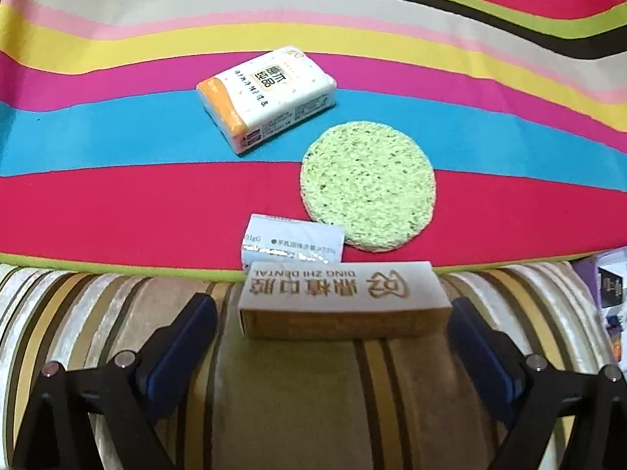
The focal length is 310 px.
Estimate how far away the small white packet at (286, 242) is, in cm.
13.8
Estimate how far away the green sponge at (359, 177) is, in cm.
17.3
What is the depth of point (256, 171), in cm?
17.4
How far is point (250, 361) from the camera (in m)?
0.096
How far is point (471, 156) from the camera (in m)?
0.202
